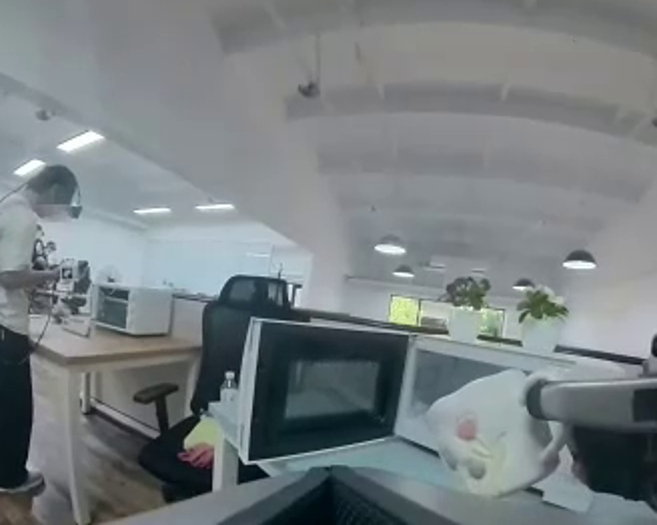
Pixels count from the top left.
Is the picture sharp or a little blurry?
A little blurry and hazy.

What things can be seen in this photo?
There is a standing person, desks, a black office chair, an open microwave, a second white appliance, a bottle, two potted plants, hanging lamps and a crumpled white item by the gripper.

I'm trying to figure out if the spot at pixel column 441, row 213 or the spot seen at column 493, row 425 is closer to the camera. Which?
spot seen at column 493, row 425

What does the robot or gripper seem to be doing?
Handling a white bag or cloth.

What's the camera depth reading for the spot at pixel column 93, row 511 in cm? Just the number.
83

